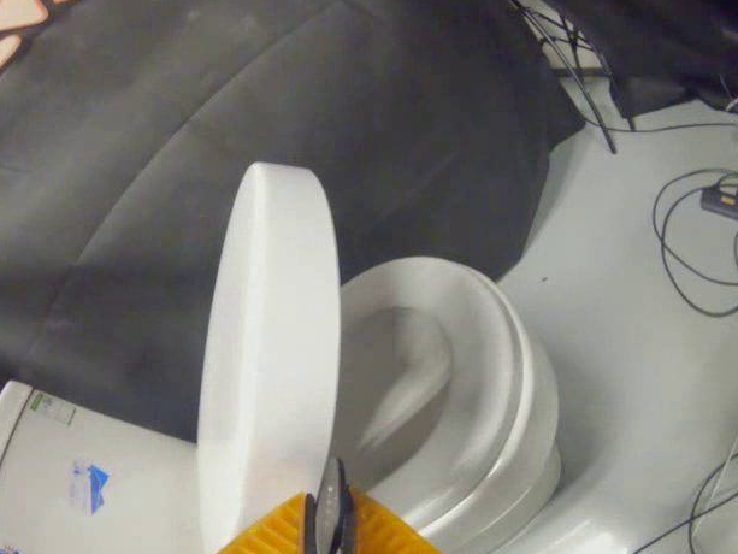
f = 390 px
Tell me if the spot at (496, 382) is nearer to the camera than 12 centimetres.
no
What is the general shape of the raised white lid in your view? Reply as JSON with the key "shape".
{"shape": "oval"}
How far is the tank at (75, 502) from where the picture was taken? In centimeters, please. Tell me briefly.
It's 27.5 centimetres away.
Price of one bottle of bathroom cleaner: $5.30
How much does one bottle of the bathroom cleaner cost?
One bottle of the bathroom cleaner costs $5.30.
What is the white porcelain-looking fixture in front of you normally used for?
Going to the bathroom
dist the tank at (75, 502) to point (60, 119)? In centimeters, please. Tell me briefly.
~65.4 centimetres
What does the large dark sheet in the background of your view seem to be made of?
It seems to be made of black fabric or a similar flexible sheet material.
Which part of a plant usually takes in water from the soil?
The roots
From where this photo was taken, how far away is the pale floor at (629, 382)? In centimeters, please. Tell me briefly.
Close to 46.3 centimetres.
